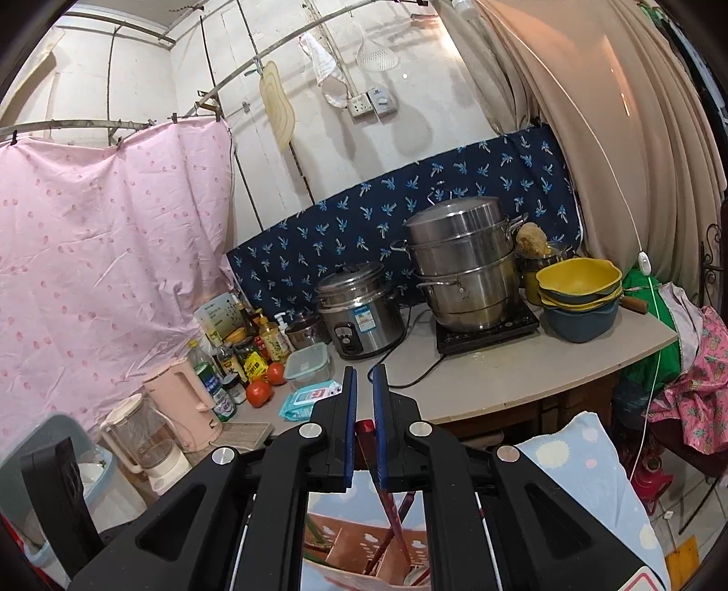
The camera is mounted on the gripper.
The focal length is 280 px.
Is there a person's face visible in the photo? No, there isn't.
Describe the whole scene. This is a cluttered home kitchen seen from behind a black gripper, with cookware, bottles and food on a light countertop. A patterned dark blue cloth hangs behind the counter, with a pink cloth to the left and beige curtains to the right. In front of the gripper's fingers is a pink container holding long utensils, set on a pale blue spotted cloth.
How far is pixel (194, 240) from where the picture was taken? roughly 96.0 centimeters
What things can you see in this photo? There are steel pots, a rice cooker, stacked bowls, bottles, tomatoes, a blender, a kettle, hanging cloths and a black gripper.
